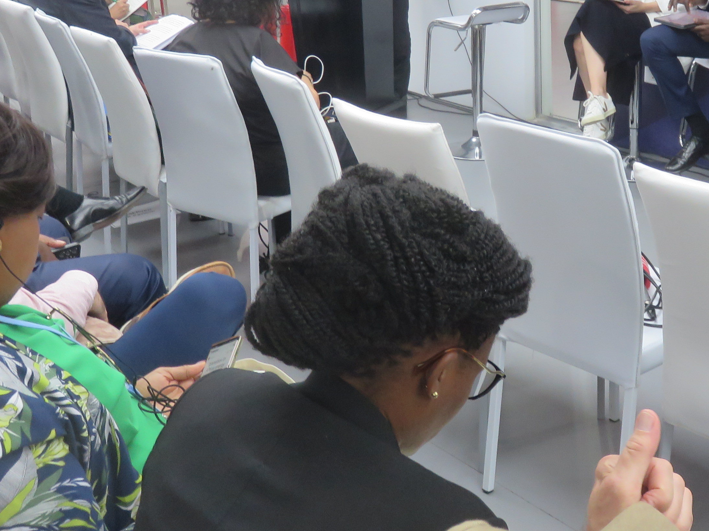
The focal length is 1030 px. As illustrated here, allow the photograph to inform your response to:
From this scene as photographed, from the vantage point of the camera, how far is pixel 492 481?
8.32ft

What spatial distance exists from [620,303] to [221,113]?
1482 millimetres

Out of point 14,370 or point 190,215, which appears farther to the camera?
point 190,215

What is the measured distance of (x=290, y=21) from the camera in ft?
21.8

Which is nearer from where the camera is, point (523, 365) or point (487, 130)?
point (487, 130)

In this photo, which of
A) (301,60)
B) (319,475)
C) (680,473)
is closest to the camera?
(319,475)

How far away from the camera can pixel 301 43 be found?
19.3 feet

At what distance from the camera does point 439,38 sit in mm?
6341

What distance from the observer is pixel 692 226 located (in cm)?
183

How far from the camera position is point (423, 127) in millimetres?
2274

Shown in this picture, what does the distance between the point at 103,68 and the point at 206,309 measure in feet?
5.20

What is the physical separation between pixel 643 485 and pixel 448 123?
5059 millimetres

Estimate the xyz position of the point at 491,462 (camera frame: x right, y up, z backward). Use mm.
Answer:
(336, -475, -2527)

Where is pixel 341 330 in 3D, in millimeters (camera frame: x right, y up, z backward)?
(-11, -65, -1080)

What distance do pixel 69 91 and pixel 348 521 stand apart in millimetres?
4037

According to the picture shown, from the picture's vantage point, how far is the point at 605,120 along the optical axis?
4.89 m

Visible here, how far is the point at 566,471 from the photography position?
2581 mm

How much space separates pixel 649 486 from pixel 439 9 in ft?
18.0

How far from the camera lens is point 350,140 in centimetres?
262

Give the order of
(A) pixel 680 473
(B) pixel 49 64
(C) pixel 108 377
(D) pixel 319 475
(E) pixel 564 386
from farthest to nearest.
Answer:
1. (B) pixel 49 64
2. (E) pixel 564 386
3. (A) pixel 680 473
4. (C) pixel 108 377
5. (D) pixel 319 475

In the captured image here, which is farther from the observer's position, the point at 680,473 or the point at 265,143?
the point at 265,143

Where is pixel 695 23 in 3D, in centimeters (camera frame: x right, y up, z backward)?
(150, 106, -431)

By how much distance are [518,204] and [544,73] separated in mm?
3622
